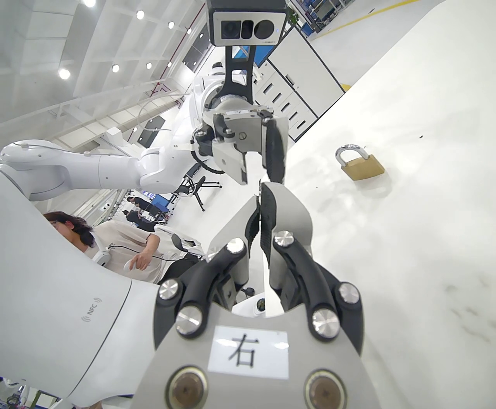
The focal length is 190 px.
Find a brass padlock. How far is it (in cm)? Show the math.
Position in the image: (365, 166)
Edge pixels: (341, 146), (372, 177)
Span in pixels = √((372 - 341)² + (177 - 146)²) = 44 px
Physical span ≈ 5.9 cm
Depth = focal length × physical span / span in pixels = 190 × 5.9 / 44 = 25.5 cm
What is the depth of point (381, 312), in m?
0.157
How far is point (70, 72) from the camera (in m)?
3.052
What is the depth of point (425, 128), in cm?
22.1
